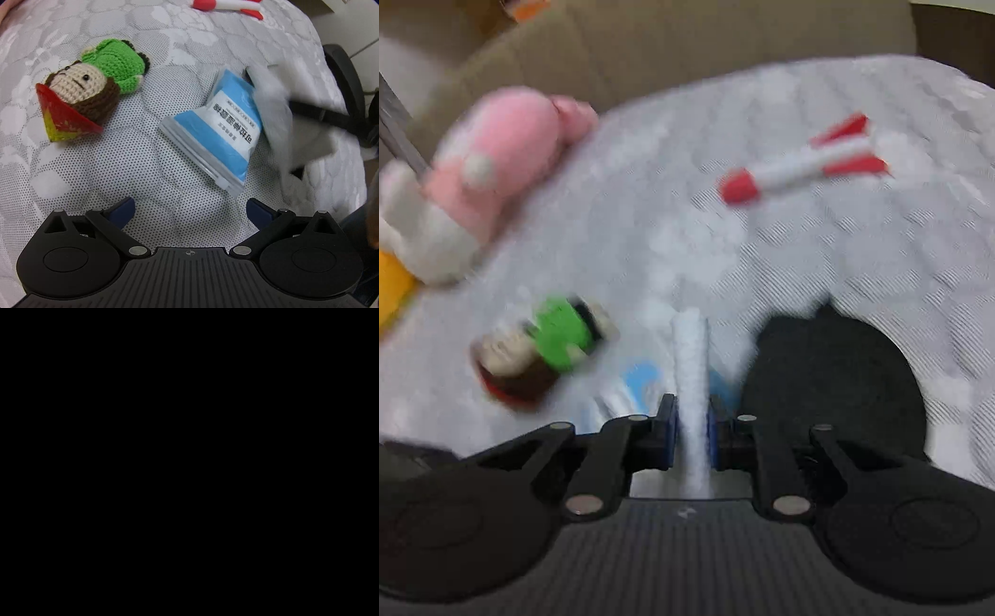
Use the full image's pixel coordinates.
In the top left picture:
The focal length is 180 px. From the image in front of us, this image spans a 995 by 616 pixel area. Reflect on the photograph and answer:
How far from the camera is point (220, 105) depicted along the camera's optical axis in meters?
0.174

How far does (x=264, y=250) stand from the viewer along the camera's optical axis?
0.060m

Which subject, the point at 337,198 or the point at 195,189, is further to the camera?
the point at 337,198

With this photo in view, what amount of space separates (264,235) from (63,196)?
16.9cm

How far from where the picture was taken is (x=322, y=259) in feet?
0.150

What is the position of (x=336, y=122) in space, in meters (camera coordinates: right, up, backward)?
(0.116, 0.029, -0.106)

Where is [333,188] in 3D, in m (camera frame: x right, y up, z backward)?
(0.280, -0.059, -0.263)

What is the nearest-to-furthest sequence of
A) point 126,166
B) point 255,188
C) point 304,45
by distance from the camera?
point 126,166 < point 255,188 < point 304,45

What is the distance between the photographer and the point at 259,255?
0.202 ft

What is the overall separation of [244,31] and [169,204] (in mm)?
325

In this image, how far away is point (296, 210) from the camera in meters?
0.217

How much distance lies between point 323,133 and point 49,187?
0.264 metres

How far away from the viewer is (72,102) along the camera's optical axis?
0.346 feet

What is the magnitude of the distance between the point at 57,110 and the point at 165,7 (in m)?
0.260

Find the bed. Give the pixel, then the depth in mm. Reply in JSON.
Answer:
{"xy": [118, 177], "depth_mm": 161}

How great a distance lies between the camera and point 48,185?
0.134m

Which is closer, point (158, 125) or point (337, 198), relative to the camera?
point (158, 125)

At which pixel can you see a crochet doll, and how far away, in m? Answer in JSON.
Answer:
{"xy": [94, 78], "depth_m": 0.118}

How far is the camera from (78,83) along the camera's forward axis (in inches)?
4.26

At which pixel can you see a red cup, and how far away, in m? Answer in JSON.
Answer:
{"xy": [69, 118], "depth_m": 0.105}

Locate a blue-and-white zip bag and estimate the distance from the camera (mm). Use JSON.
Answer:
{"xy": [213, 132], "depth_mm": 168}
